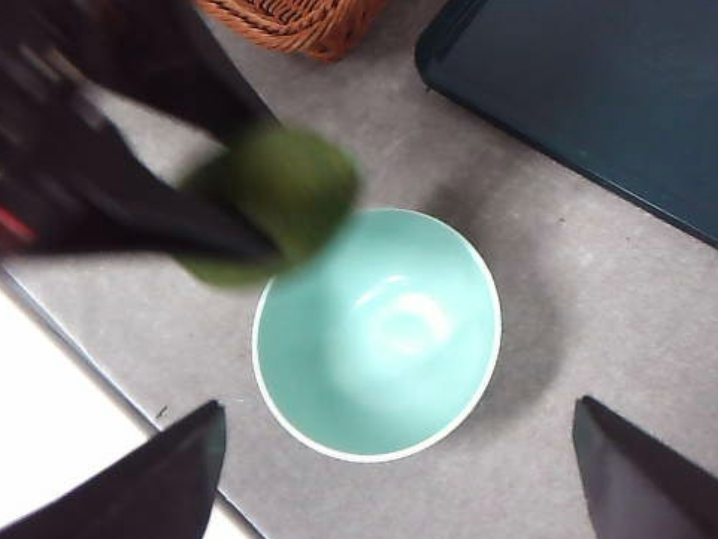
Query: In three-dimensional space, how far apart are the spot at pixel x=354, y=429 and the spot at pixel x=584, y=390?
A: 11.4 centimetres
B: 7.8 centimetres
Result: A
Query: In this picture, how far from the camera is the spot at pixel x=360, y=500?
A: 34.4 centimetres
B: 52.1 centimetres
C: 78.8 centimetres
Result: A
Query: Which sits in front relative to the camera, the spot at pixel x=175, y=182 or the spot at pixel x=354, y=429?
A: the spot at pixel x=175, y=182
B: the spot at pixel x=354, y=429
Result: A
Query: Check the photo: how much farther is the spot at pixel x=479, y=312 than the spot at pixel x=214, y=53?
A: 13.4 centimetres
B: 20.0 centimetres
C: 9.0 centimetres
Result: C
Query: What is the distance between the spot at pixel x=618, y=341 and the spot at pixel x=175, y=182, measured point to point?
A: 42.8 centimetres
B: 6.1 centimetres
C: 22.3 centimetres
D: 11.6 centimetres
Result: C
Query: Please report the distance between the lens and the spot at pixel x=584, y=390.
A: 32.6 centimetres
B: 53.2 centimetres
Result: A
